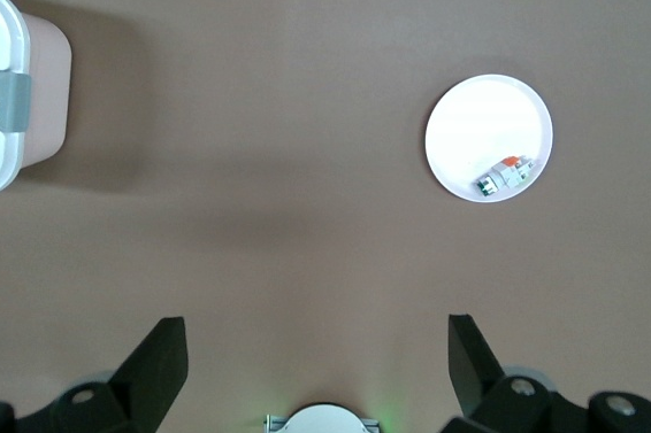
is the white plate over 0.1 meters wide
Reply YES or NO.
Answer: YES
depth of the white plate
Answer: About 0.645 meters
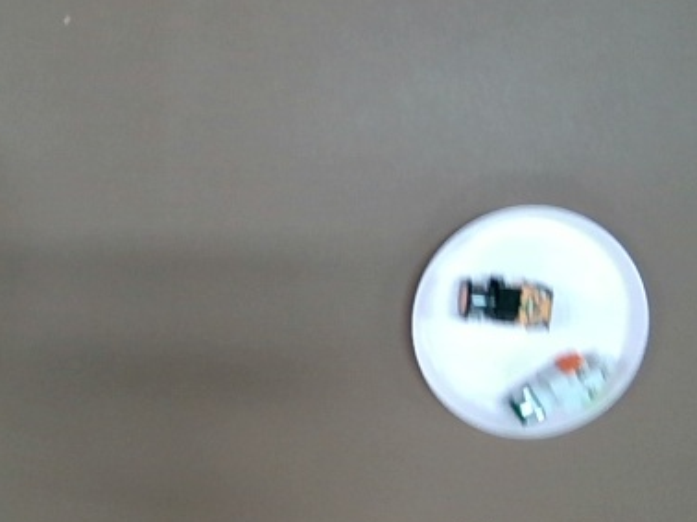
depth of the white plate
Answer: About 0.570 meters
